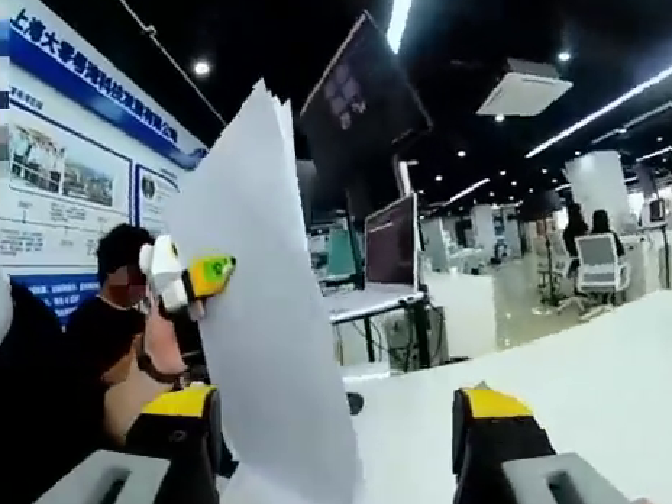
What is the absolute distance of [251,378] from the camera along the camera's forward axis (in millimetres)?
224

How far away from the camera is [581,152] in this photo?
14.064ft

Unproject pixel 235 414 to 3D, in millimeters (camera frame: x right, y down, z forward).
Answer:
(-97, 157, 253)

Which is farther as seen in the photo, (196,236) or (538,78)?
(538,78)

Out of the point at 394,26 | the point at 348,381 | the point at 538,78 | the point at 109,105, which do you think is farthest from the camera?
the point at 538,78

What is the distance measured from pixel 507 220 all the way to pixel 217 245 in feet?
17.860

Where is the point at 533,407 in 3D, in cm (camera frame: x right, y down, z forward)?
(28.0, 22.0, 32.4)

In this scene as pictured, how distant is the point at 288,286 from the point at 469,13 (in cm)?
278.5

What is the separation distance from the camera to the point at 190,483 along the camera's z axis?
0.053m

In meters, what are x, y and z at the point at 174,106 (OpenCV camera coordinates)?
(-1.532, -1.388, 2.371)

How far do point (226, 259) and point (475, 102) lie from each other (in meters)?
3.750

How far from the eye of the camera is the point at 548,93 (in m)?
2.336

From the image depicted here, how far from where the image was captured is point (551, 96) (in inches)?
93.83

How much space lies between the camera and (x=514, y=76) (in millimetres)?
2151

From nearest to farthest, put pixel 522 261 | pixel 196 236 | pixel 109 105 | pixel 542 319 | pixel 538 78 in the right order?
1. pixel 196 236
2. pixel 109 105
3. pixel 538 78
4. pixel 542 319
5. pixel 522 261

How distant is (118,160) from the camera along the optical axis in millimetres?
1581

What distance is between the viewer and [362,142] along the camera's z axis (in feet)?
2.652

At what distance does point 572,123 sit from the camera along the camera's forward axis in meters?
3.314

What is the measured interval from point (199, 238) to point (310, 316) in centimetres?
14.6

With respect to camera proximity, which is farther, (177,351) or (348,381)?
(348,381)

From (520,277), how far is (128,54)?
5965 millimetres

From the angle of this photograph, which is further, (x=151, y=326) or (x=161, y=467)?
(x=151, y=326)

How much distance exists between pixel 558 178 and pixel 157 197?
6.505m
